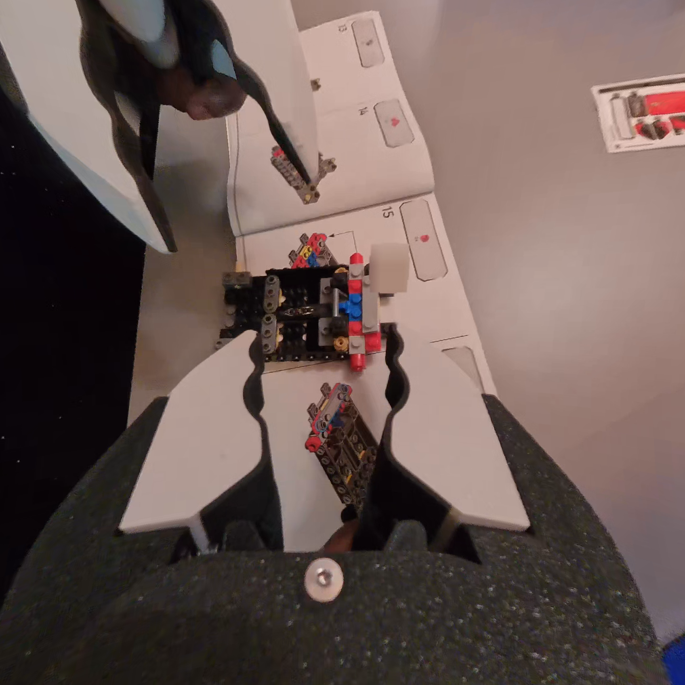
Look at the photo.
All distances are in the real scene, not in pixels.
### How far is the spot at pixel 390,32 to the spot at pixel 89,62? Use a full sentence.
Taking depth into account, the spot at pixel 390,32 and the spot at pixel 89,62 are 0.243 meters apart.

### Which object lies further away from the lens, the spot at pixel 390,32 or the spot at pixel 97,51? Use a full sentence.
Between the spot at pixel 390,32 and the spot at pixel 97,51, the more distant from the lens is the spot at pixel 390,32.

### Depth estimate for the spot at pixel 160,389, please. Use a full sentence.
The z-distance from the camera to the spot at pixel 160,389 is 0.187 meters.

